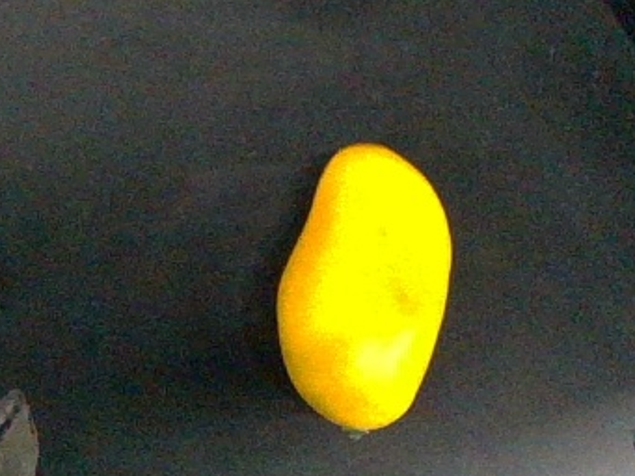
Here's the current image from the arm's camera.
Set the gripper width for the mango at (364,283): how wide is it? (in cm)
6.3 centimeters.
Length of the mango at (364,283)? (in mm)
107 millimeters.
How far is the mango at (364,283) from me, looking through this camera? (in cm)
26.8 centimeters.
